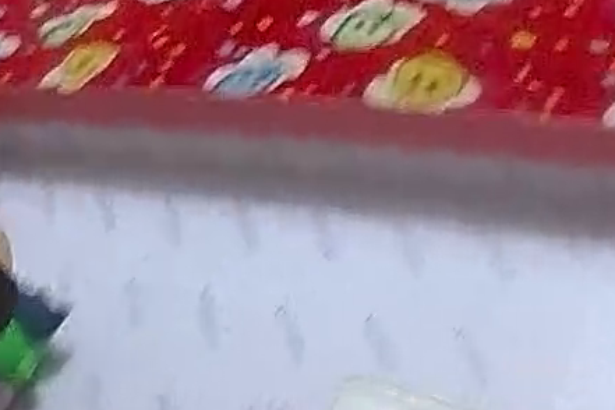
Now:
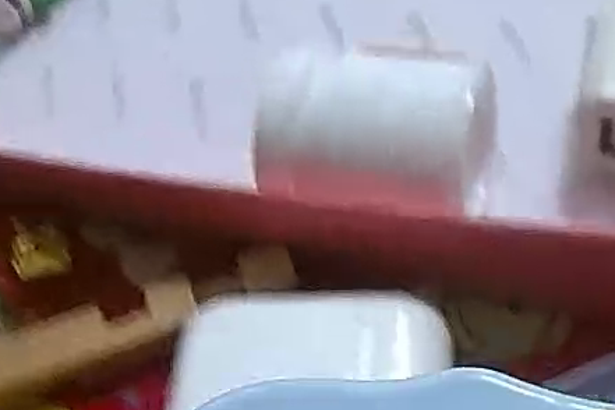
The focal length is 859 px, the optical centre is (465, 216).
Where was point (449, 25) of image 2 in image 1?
out of view
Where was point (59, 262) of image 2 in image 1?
out of view
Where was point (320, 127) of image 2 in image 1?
out of view
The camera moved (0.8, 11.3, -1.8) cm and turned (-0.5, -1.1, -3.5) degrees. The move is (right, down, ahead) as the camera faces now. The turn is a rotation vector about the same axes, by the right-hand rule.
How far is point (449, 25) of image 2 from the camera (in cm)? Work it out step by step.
Match in image 1: out of view, so can't triangulate
Estimated depth ≈ 23.2 cm
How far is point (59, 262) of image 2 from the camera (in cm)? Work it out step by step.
Match in image 1: out of view, so can't triangulate
Estimated depth ≈ 17.9 cm
